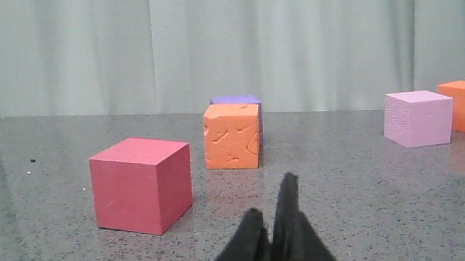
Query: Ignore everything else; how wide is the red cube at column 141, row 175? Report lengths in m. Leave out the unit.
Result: 0.081
